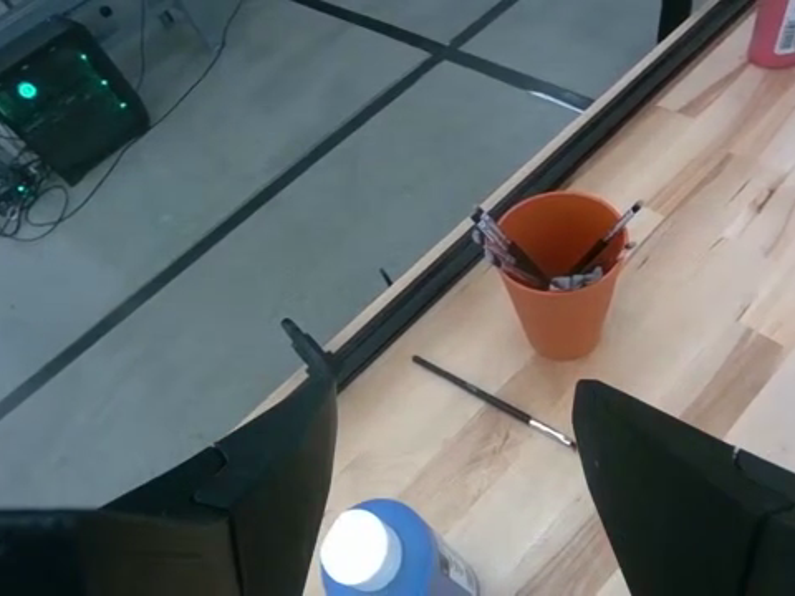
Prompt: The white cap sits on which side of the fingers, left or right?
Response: left

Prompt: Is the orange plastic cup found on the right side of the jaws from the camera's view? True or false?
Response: True

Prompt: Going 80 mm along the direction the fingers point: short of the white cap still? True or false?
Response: False

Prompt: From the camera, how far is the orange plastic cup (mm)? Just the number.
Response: 360

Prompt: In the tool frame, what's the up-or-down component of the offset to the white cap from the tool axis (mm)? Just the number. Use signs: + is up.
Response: -100

